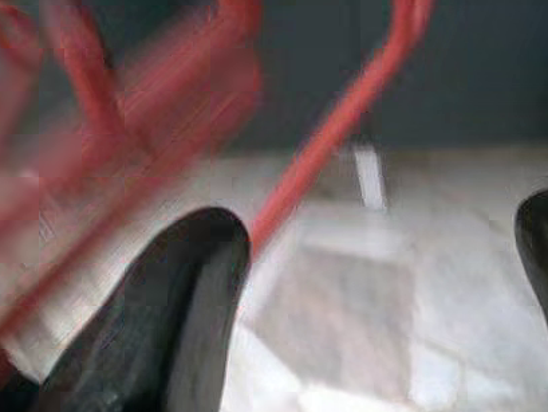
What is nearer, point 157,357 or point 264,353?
point 157,357

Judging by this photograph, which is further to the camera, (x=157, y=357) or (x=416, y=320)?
(x=416, y=320)

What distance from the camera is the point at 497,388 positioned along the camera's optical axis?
2.396ft

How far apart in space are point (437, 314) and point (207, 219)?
807 millimetres

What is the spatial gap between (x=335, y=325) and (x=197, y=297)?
0.82 m

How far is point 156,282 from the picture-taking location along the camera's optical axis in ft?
0.22

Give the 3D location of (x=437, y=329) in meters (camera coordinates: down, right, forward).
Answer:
(0.190, 0.253, 0.814)

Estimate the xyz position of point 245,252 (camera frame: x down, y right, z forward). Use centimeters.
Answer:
(0.8, -0.5, 9.7)

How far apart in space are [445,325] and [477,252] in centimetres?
14.6

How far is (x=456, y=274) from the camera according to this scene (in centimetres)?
86.7

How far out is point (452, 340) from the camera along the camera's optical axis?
79.6cm

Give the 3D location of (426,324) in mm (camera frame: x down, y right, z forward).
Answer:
(184, 239, 825)

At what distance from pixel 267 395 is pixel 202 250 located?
791 mm

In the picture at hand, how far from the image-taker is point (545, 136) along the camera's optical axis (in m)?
0.73

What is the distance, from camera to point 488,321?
2.626ft

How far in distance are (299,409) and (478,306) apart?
31.9 centimetres

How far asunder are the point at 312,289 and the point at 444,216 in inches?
10.54

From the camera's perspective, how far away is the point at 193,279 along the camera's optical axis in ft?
0.23

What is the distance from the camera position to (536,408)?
0.70 meters

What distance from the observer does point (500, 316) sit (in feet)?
2.63
